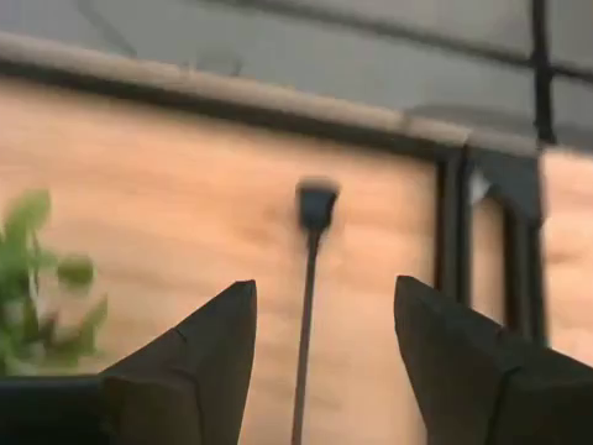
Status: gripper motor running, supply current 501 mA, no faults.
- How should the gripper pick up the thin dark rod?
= Gently, by its narrow shaft
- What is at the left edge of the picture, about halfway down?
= Something with green leaves
- Length of the straight line joining pixel x=351, y=127 and the point at pixel x=305, y=334, in cm? A rough figure will do. Leave out the unit.
= 16
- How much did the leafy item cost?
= The photo can't tell me what it cost.
- Between pixel x=351, y=127 and the point at pixel x=305, y=334, which is at greater depth?
= pixel x=351, y=127
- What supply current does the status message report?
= 501 mA
